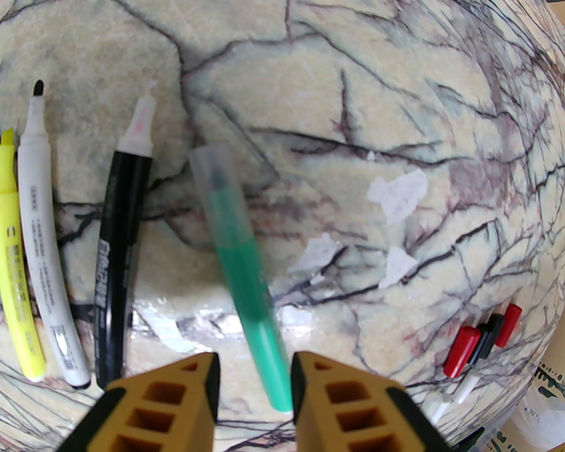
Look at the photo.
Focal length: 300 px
Query: Reading the scene left to right like a line of text, which comes first, the yellow pen at (15, 265) or the black pen at (117, 265)?
Result: the yellow pen
Query: To shift the view from the yellow pen at (15, 265) toward the black pen at (117, 265), should the camera pan left or right?
Result: right
Query: A tight bounding box around the white pen at (42, 247) must grow to also include the green pen at (240, 265). Which side edge has to be pushed outward, the left or right one?
Result: right
Query: If the white pen at (42, 247) rolls and bumps the green pen at (240, 265), does the green pen at (240, 265) get pushed left or right as the camera sees it?
Result: right
